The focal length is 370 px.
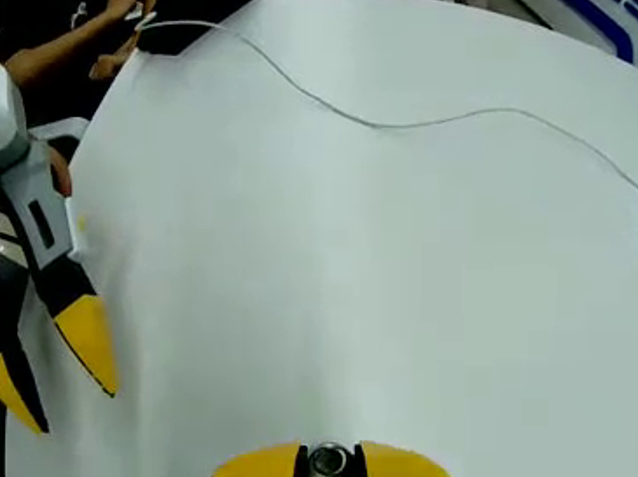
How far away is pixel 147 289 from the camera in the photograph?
0.226 metres

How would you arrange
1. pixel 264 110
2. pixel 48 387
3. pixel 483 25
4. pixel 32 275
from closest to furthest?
pixel 32 275, pixel 48 387, pixel 264 110, pixel 483 25

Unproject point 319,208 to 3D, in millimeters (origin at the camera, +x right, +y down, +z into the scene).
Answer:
(0, -21, 265)

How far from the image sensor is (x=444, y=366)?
20.7 centimetres

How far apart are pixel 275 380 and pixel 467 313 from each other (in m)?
0.130

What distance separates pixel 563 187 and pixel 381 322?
0.770ft

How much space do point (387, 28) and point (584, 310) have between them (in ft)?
1.350

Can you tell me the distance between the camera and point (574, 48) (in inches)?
20.29

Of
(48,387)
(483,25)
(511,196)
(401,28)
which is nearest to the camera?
(48,387)

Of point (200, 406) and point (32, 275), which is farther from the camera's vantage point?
point (200, 406)

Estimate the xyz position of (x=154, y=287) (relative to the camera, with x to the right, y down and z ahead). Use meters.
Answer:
(-0.110, 0.031, 0.227)

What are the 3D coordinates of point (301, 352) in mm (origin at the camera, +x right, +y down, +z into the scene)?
(-11, 66, 209)

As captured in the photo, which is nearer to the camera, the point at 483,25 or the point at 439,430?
the point at 439,430

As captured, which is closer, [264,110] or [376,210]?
[376,210]

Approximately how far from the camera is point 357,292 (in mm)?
232

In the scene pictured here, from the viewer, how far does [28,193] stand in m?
0.139

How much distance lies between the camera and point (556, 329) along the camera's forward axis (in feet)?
0.727

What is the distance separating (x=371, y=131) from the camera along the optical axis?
314 mm

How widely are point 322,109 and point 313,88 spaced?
0.036 metres

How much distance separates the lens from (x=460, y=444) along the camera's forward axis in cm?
18.1

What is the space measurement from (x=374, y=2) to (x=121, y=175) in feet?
1.496

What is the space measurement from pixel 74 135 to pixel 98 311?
55.7cm

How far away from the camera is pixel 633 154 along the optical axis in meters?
0.351
